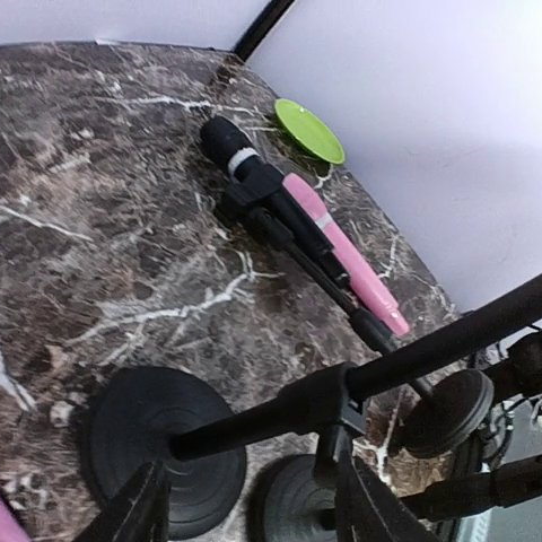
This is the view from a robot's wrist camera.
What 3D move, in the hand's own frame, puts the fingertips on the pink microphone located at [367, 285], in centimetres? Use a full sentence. The hand-frame displacement from the fingertips to the pink microphone located at [367, 285] is 13.8 cm right, 10.1 cm down and 32.6 cm forward.
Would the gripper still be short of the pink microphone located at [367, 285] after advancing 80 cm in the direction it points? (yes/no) no
